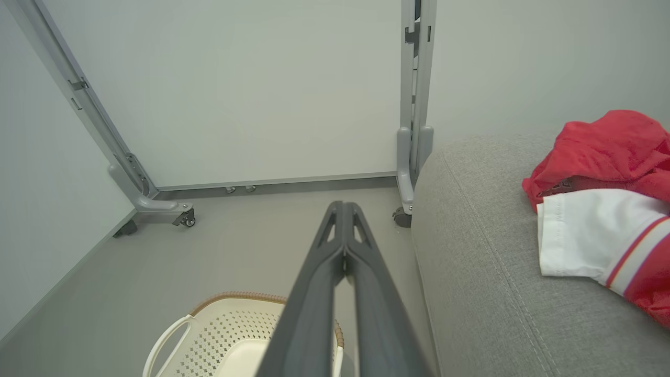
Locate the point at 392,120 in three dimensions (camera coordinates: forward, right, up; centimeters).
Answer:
(79.3, 17.4, 26.9)

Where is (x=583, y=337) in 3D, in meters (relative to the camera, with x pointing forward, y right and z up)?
(0.195, 0.201, -0.107)

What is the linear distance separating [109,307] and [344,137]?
34.57 inches

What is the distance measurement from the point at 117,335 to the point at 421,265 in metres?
0.794

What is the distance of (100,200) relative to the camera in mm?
794

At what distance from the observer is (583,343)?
19.2cm

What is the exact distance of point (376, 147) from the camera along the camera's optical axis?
0.851 meters

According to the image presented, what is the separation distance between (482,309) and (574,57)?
0.781 m

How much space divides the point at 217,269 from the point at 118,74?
2.253 ft

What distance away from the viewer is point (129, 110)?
83.7 cm

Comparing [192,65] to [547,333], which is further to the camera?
[192,65]

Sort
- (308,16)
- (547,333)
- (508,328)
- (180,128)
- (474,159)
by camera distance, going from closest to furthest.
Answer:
(547,333) → (508,328) → (474,159) → (308,16) → (180,128)

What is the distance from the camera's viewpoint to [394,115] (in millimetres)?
782

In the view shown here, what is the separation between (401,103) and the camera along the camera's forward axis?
0.759 m

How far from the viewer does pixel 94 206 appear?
2.546 feet

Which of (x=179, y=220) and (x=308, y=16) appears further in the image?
(x=179, y=220)

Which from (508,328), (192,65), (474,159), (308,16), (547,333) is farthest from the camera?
(192,65)

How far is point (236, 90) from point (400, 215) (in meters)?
0.632

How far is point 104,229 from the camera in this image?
0.807m

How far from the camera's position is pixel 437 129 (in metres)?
0.795

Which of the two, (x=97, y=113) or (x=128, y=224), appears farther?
(x=128, y=224)

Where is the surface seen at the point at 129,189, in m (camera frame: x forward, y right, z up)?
(0.882, -0.740, 0.061)

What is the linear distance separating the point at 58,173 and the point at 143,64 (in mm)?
397
